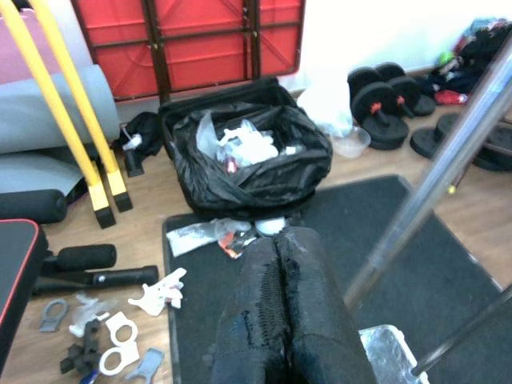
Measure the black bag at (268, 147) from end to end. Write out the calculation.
Real size ≈ 46.2 cm
Edges: (177, 171), (323, 134)
Size in pixels = √((323 − 177)² + (171 − 134)²) = 151 px
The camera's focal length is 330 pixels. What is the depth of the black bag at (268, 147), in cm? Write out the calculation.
Distance = focal length × real size ÷ size in pixels = 330 × 46.2 ÷ 151 = 101.0 cm
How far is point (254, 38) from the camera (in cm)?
121.7
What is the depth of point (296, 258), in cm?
7.7
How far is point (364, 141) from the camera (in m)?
1.326
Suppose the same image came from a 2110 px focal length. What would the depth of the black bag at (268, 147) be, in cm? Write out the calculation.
Distance = focal length × real size ÷ size in pixels = 2110 × 46.2 ÷ 151 = 645.6 cm
